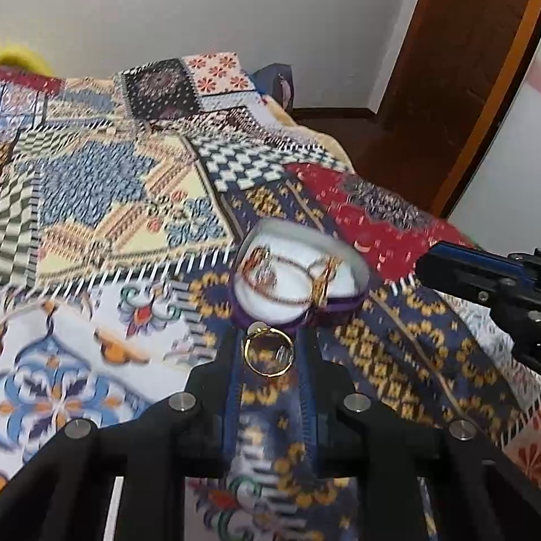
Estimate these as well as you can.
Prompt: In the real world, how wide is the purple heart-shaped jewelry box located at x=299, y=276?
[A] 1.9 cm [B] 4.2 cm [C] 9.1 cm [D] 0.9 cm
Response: C

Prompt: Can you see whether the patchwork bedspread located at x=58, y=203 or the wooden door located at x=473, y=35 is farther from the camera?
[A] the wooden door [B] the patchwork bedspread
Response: A

